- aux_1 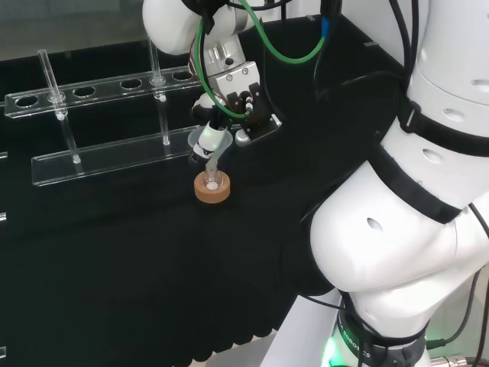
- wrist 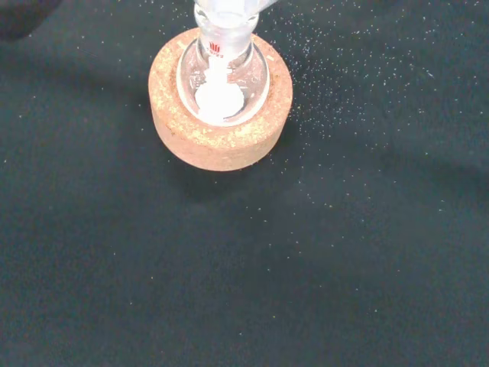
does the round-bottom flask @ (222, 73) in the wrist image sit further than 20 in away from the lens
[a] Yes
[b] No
[b] No
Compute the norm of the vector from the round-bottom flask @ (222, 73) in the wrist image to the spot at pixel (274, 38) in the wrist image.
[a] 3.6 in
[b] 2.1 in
[a] 3.6 in
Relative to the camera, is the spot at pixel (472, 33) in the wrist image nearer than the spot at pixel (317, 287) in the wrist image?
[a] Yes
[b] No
[b] No
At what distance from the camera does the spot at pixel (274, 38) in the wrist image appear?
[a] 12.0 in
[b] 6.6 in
[a] 12.0 in
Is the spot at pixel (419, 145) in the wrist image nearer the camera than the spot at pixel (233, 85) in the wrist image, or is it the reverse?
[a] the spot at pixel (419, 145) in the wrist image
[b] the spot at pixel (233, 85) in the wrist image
[b] the spot at pixel (233, 85) in the wrist image
